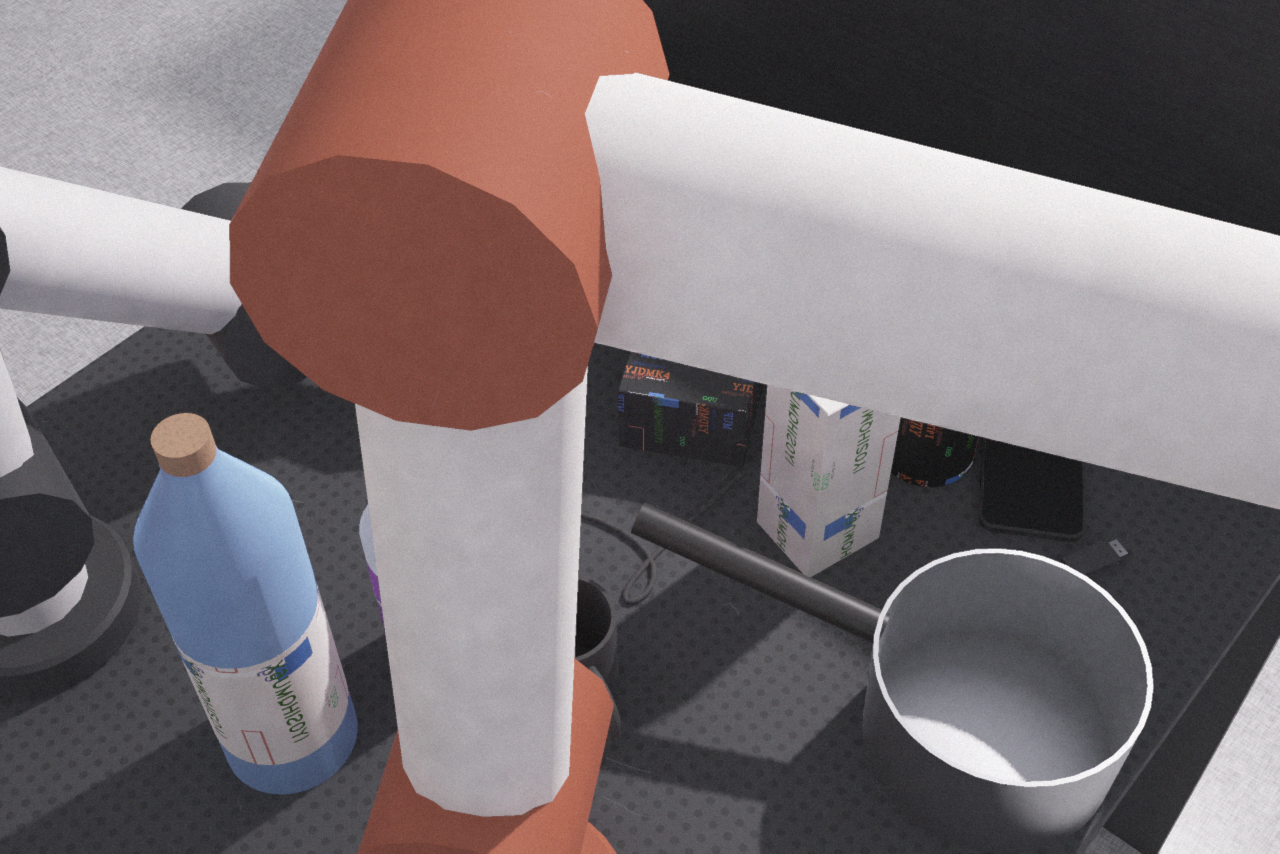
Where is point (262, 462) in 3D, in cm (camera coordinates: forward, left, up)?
(118.2, 29.0, -2.7)

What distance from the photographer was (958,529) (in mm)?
1133

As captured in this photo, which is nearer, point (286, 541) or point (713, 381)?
point (286, 541)

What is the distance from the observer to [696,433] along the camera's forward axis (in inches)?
45.46

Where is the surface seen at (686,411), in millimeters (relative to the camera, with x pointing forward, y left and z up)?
(1138, -34, 11)

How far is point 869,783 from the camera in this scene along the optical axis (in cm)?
100.2

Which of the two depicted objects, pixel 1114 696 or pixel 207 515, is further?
pixel 1114 696

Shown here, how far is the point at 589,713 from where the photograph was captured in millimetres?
796

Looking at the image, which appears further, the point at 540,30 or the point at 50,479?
the point at 50,479

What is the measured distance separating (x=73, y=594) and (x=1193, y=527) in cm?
79.9

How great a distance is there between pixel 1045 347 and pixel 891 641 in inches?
23.76

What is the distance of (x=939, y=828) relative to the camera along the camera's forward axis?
3.175 feet

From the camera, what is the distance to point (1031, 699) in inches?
40.79

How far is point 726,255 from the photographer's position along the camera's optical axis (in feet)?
1.45

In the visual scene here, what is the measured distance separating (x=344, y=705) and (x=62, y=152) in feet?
5.94

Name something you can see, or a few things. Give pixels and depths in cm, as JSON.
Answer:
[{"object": "bottle", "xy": [244, 611], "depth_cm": 84.6}, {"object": "pot", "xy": [974, 684], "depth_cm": 104.4}]

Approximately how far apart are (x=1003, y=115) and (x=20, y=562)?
789 millimetres

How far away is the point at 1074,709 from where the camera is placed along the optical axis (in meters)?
1.03
